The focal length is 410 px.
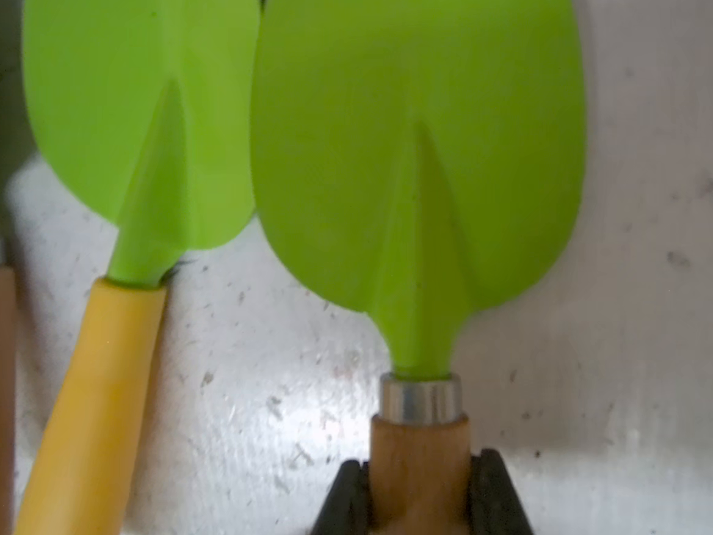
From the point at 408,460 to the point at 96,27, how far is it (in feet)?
0.395

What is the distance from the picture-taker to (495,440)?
10.8 cm

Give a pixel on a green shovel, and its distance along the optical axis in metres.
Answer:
(420,112), 0.085 metres

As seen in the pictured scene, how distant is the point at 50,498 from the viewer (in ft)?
0.421

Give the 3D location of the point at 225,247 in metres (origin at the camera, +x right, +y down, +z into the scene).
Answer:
(-0.035, -0.006, 0.120)

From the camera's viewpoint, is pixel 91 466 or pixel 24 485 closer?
pixel 91 466

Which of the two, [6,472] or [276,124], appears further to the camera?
[6,472]

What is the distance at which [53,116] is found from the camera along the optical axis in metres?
0.119

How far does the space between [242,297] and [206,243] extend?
17 mm

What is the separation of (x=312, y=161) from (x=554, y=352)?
73 millimetres

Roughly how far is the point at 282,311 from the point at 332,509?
51 mm

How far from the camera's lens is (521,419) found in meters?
0.104

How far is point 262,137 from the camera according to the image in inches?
3.59

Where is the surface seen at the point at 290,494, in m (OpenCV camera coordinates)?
(-0.019, 0.064, 0.131)

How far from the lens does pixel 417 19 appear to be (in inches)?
3.26

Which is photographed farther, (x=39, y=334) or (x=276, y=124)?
(x=39, y=334)

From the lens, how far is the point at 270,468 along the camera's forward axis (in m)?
0.131

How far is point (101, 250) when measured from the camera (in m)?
0.133
